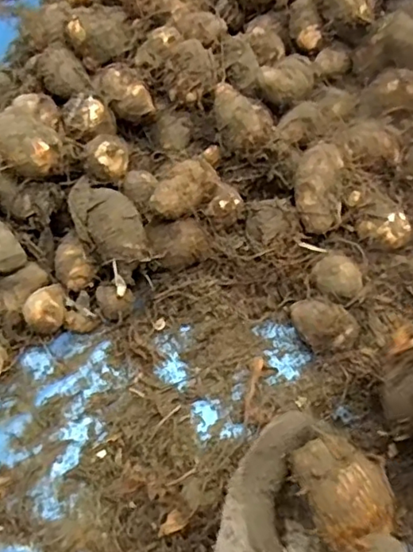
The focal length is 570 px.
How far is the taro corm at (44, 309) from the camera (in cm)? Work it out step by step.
Edges: (45, 286), (45, 334)
Physical size: about 3.5 cm
Size in pixels = 334 - 286 = 48 px
Depth = focal length * physical size / size in pixels = 570 * 3.5 / 48 = 41.6 cm
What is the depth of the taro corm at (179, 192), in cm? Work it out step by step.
Edges: (154, 214), (210, 165)
Physical size: about 5.5 cm
Size in pixels = sqrt((210 - 154)^2 + (214 - 165)^2) = 74 px
Depth = focal length * physical size / size in pixels = 570 * 5.5 / 74 = 42.4 cm
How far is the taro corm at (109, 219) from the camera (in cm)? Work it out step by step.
Edges: (72, 186), (146, 260)
Physical size: about 7.6 cm
Size in pixels = sqrt((146 - 72)^2 + (260 - 186)^2) = 105 px
Depth = focal length * physical size / size in pixels = 570 * 7.6 / 105 = 41.3 cm
